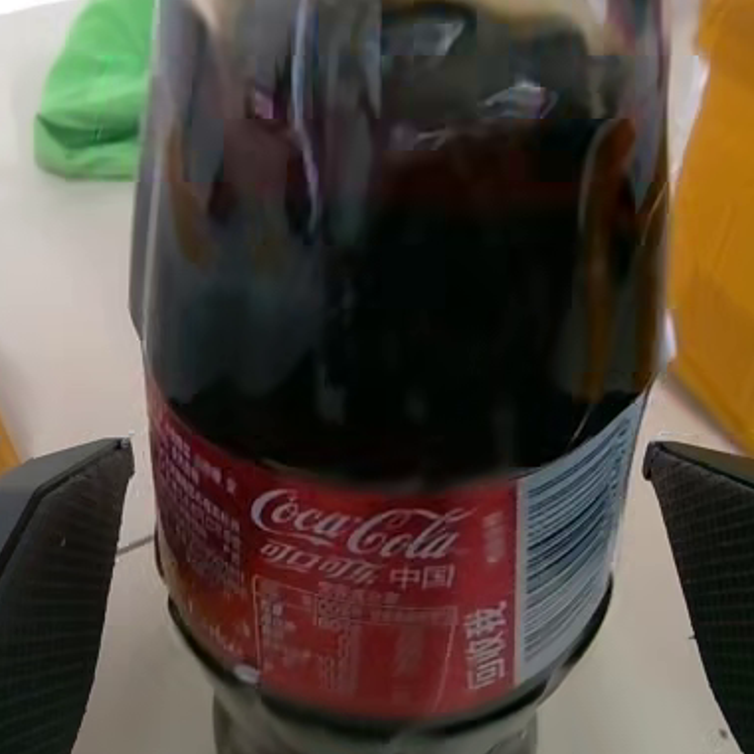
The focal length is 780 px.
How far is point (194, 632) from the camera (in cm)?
8.1
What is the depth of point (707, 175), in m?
0.17
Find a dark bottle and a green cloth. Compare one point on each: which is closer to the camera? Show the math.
Dark bottle: at (382, 547), depth: about 6.2 cm
Green cloth: at (95, 82), depth: about 33.8 cm
Compare the depths: 6.2 < 33.8
Closer: dark bottle
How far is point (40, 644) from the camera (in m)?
0.07
